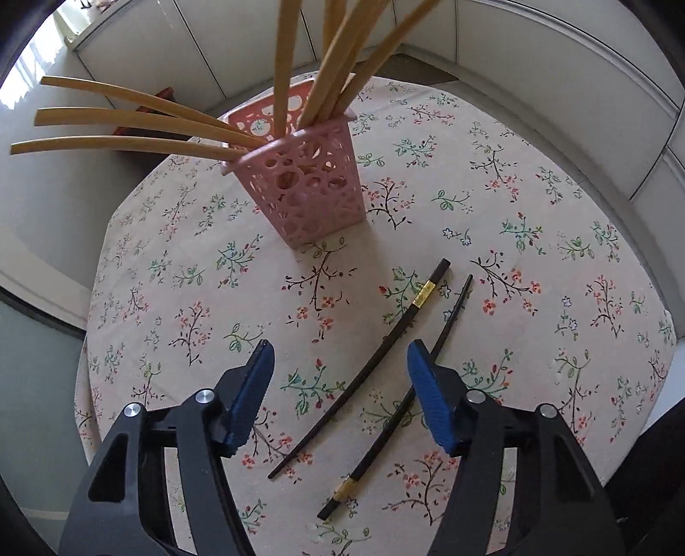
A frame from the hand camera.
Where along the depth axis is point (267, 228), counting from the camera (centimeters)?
From where the picture was taken, point (267, 228) is about 23 cm away.
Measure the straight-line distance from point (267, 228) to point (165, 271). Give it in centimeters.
Point (267, 228) and point (165, 271) are 13 cm apart.
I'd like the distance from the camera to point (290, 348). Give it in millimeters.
The depth of point (290, 348) is 180 mm.
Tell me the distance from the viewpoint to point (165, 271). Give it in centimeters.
From the viewpoint of this photo, point (165, 271) is 24 cm away.
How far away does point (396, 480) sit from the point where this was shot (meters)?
From the viewpoint of this photo, point (396, 480) is 0.13 m away.
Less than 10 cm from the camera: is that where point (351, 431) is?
no
